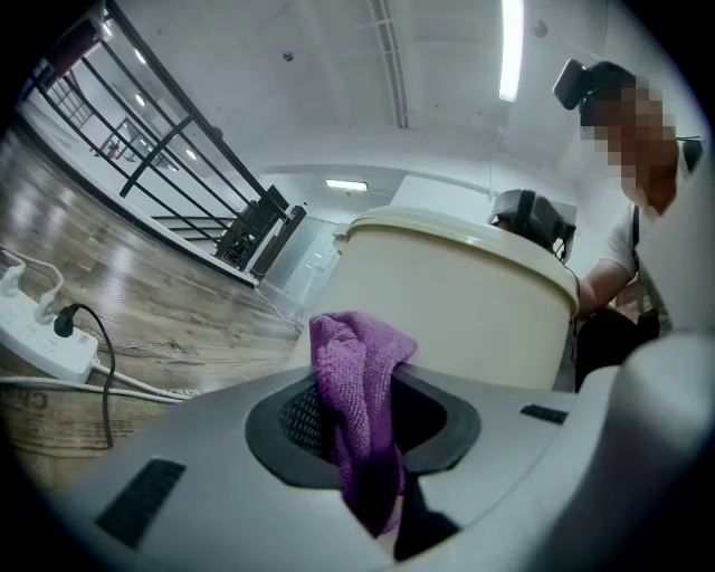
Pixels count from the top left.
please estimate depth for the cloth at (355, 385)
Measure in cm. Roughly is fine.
~8 cm.

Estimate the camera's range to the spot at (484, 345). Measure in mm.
~97 mm.

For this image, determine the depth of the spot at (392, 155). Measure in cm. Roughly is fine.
~204 cm.

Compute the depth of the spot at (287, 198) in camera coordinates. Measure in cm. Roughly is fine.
~456 cm.

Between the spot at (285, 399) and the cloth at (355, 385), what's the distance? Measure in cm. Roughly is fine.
~4 cm.

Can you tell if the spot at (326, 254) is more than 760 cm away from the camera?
No.

